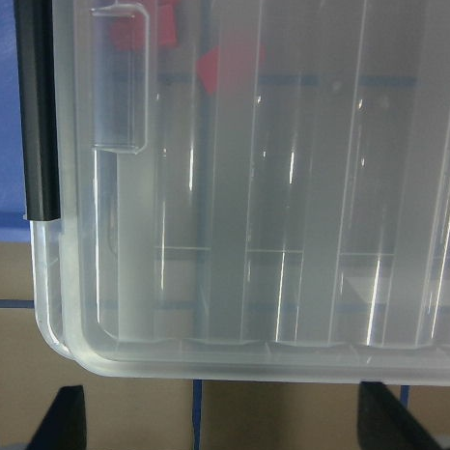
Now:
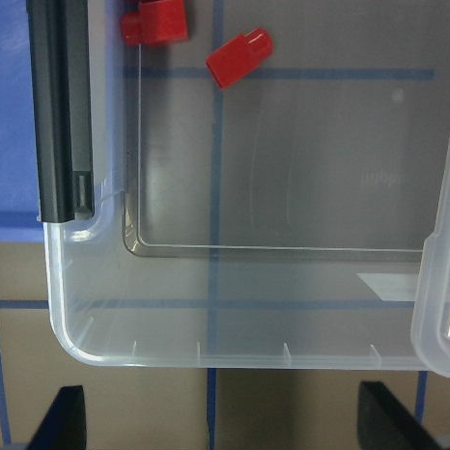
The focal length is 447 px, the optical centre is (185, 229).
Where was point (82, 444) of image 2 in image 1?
on the gripper
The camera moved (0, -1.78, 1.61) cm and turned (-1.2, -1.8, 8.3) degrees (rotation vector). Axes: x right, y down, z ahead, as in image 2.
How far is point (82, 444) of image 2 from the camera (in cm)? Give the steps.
Same point in image 1: it moves with the camera, so can't triangulate
Estimated depth ≈ 14.2 cm
